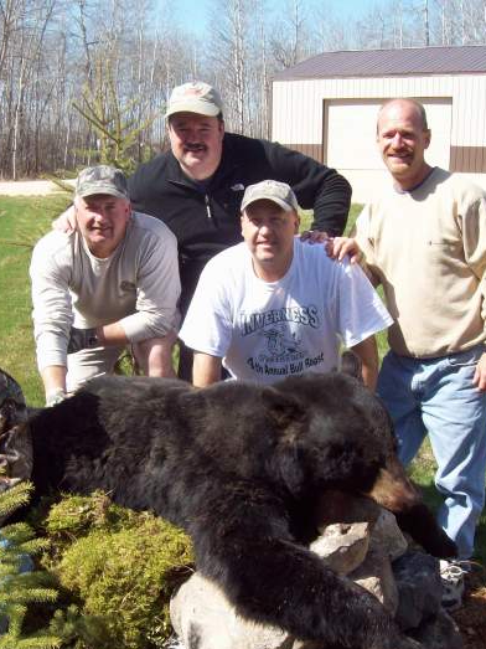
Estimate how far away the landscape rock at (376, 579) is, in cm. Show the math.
Opposite edges: (349, 574), (395, 613)
Actual size ≈ 26.6 cm
Size in the image = √((395 − 349)² + (613 − 574)²) = 60 px
Focal length ≈ 850 px
Distance = focal length × actual size ÷ size in the image = 850 × 26.6 ÷ 60 = 376.8 cm
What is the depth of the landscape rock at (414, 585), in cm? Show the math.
Opposite edges: (410, 548), (417, 629)
Actual size ≈ 38.2 cm
Size in the image = √((417 − 410)² + (629 − 548)²) = 81 px
Distance = focal length × actual size ÷ size in the image = 850 × 38.2 ÷ 81 = 400.9 cm
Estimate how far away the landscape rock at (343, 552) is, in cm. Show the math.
Opposite edges: (309, 548), (368, 548)
Actual size ≈ 25.3 cm
Size in the image = 368 − 309 = 59 px
Distance = focal length × actual size ÷ size in the image = 850 × 25.3 ÷ 59 = 364.5 cm
